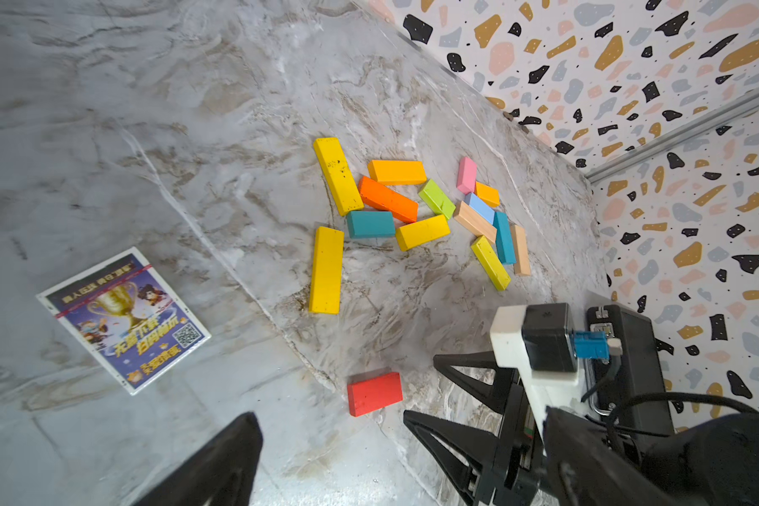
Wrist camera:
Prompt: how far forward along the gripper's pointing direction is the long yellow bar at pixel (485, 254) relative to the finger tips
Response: 0.364 m

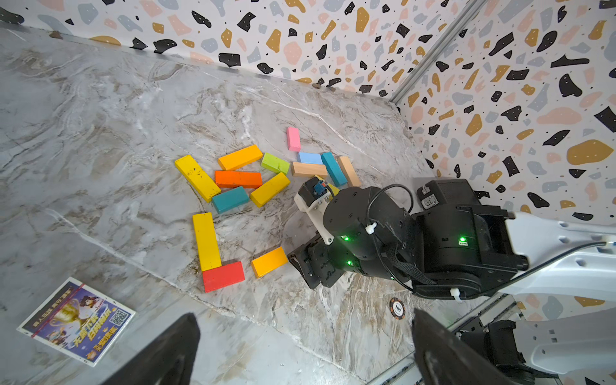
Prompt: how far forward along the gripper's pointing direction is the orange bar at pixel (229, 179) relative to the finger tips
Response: 0.324 m

